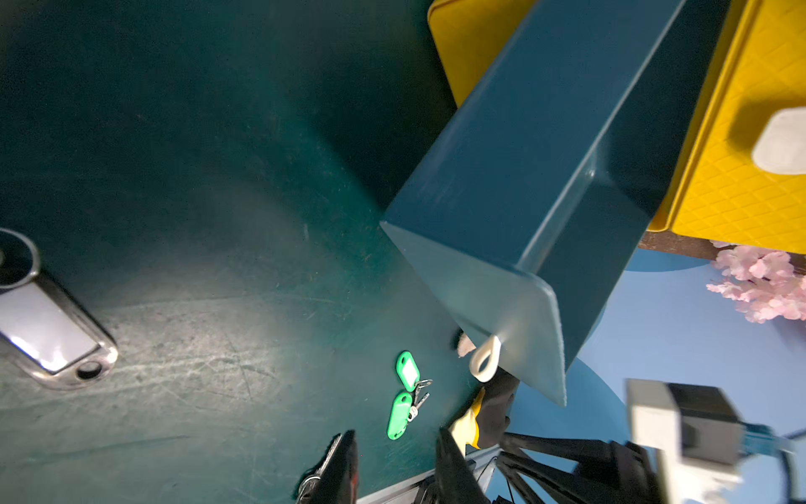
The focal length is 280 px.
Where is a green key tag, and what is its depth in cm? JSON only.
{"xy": [399, 418], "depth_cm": 29.1}
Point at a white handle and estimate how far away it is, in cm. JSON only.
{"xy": [488, 352], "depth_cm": 15.3}
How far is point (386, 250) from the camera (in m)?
0.213
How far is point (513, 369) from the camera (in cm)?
19.2
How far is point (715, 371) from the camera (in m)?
0.537
